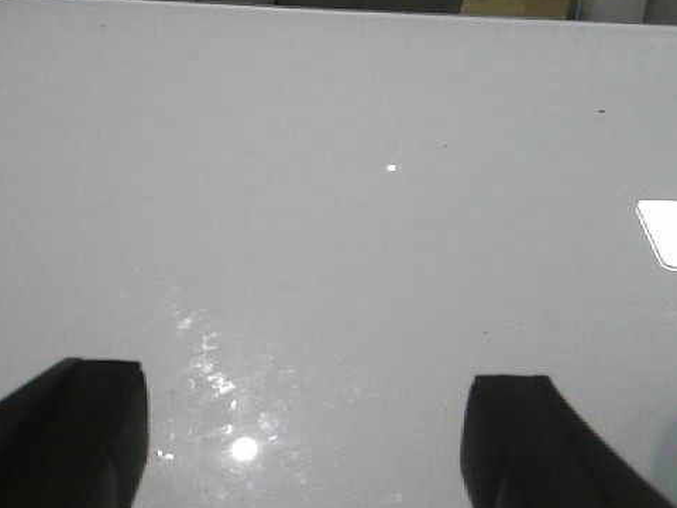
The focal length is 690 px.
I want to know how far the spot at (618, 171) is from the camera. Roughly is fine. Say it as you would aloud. fifty-eight centimetres
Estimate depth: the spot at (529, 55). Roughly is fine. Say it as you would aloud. seventy-two centimetres
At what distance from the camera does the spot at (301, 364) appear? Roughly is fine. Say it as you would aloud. forty-two centimetres
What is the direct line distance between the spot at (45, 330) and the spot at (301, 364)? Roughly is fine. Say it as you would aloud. sixteen centimetres
